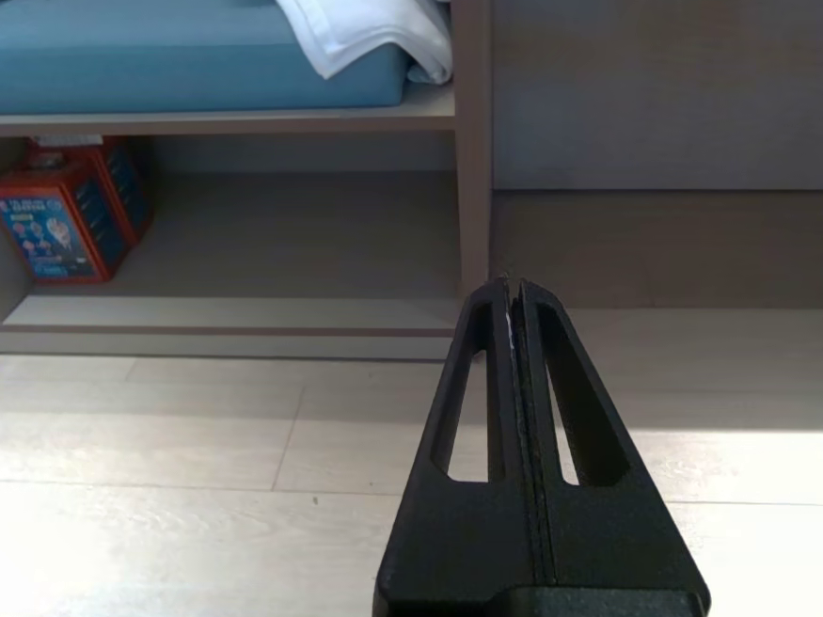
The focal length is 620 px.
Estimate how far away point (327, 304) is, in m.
1.018
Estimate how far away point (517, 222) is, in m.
1.287
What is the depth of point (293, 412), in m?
0.952
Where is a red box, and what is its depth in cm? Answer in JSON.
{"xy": [47, 197], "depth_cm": 96.7}
